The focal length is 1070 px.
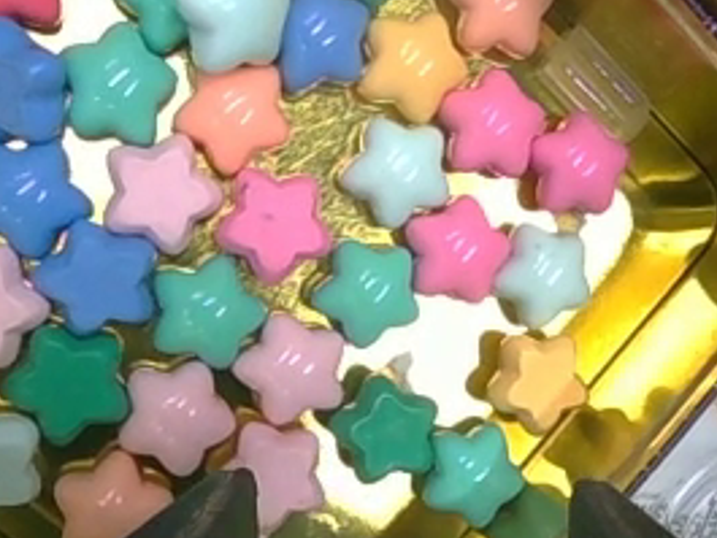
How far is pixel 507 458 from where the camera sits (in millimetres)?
237

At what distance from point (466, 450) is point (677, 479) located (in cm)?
6.7

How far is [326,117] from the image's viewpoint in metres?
0.23

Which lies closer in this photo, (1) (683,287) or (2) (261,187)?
(2) (261,187)

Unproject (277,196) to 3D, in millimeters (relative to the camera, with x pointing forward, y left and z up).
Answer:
(220, 16, 14)

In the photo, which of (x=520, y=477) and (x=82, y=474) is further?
(x=520, y=477)

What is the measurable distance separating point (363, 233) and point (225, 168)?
0.111ft

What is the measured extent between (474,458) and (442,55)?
88 millimetres

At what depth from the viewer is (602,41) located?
243 mm

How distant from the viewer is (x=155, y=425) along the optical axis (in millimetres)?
219

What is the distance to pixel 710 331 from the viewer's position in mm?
221

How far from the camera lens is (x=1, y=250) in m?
0.21

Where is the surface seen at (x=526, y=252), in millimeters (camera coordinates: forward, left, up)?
(236, -37, 3)

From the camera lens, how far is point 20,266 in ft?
0.71

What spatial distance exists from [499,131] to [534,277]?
0.108ft

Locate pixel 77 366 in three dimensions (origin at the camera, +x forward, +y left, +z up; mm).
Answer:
(213, 56, -20)

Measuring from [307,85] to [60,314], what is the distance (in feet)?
0.23

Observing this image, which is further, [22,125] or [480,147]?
[480,147]

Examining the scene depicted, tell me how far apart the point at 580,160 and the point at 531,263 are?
2.5 cm

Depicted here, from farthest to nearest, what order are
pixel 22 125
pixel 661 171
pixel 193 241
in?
pixel 661 171, pixel 193 241, pixel 22 125

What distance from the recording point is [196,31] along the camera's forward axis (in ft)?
0.69

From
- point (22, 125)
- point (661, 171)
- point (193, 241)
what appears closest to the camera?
point (22, 125)

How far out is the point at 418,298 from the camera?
0.24m
